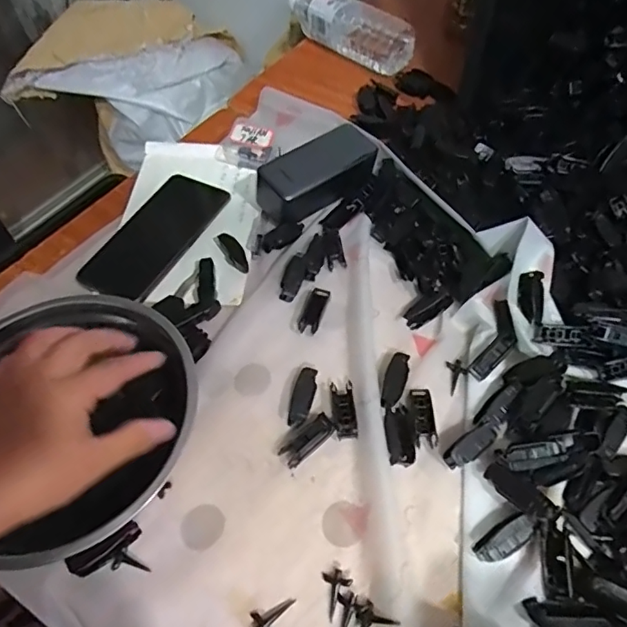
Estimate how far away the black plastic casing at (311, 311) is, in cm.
48.0
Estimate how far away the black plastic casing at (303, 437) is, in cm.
41.0
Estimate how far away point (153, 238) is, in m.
0.53
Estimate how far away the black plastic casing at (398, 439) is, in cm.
41.1
